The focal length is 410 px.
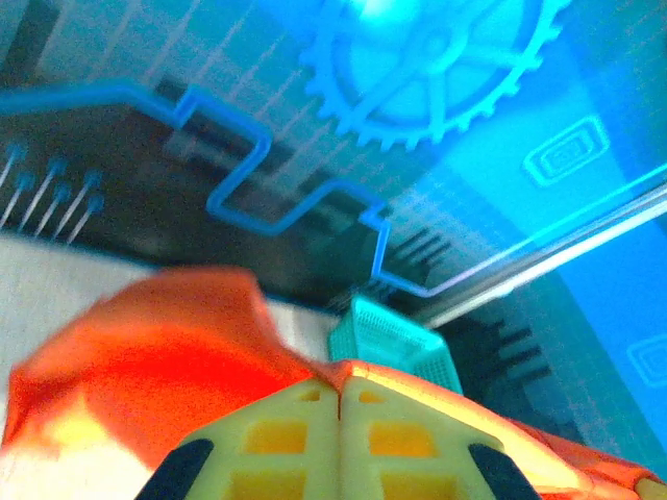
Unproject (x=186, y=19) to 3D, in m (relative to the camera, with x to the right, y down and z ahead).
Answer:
(-0.129, -0.201, 0.351)

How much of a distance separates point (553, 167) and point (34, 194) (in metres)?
0.727

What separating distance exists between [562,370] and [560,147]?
45.7cm

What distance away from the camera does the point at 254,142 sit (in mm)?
478

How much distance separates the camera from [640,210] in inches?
30.03

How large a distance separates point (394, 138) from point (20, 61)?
1.286 feet

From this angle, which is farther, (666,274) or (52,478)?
(666,274)

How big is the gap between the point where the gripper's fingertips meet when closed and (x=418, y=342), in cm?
90.5

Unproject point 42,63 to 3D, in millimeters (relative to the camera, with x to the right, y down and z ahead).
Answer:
(-257, -164, 354)

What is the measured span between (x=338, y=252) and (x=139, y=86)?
41.4cm

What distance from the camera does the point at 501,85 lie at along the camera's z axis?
0.490 meters

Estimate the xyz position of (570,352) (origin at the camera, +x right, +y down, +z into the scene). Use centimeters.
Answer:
(47.4, 20.6, 80.3)

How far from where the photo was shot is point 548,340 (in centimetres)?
83.7

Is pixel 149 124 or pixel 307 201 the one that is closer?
pixel 149 124

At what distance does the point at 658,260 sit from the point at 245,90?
0.786 metres

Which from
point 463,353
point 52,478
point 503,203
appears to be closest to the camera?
point 52,478

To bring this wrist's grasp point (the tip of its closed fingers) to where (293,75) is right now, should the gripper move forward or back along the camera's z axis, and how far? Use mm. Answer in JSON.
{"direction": "forward", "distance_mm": 325}

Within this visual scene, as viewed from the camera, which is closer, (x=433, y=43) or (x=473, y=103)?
(x=433, y=43)

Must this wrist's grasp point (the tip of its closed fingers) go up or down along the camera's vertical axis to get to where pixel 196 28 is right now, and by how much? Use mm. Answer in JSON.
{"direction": "up", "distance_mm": 232}

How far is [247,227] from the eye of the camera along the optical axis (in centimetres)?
60.3

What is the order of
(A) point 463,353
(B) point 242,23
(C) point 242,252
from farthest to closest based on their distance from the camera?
(A) point 463,353, (C) point 242,252, (B) point 242,23

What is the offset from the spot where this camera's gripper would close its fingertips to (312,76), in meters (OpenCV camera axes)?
(-0.024, -0.216, 0.331)

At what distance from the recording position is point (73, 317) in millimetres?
492

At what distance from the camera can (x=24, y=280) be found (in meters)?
0.472

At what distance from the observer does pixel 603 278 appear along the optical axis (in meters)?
0.795

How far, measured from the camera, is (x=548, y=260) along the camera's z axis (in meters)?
0.855
